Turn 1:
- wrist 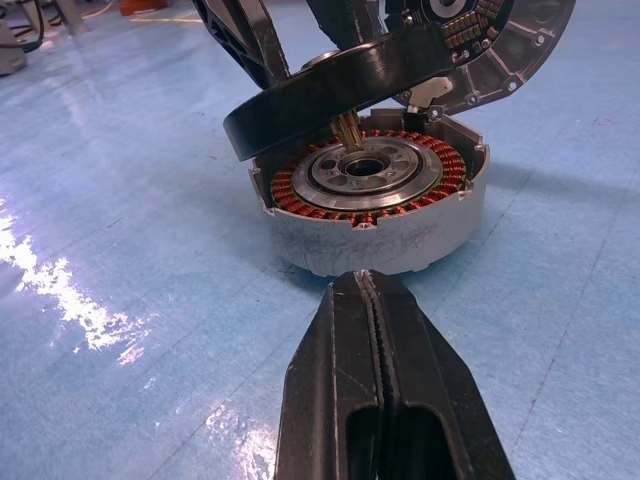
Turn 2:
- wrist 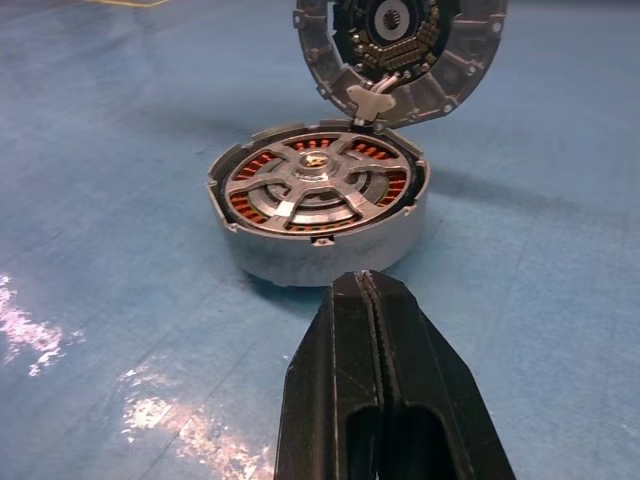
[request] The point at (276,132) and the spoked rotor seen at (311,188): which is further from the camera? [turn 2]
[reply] the point at (276,132)
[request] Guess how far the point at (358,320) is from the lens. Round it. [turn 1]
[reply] 8 cm
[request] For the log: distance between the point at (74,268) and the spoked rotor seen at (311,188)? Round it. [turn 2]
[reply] 13 cm
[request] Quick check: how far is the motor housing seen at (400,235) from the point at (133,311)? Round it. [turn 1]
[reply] 12 cm
